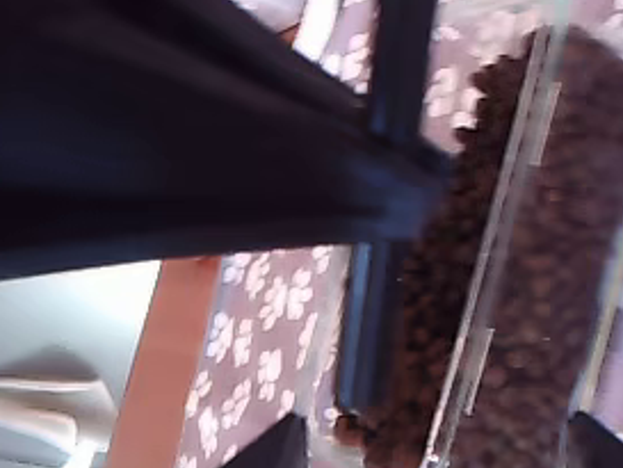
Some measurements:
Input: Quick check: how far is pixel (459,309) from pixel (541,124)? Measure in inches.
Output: 3.3 inches.
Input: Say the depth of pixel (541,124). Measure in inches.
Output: 12.9 inches.
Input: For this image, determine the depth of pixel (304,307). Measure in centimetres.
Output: 60.7 centimetres.
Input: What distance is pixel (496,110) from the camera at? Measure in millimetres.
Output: 416 millimetres.
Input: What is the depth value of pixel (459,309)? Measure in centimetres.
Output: 37.9 centimetres.
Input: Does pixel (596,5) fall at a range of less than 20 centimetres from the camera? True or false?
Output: False.
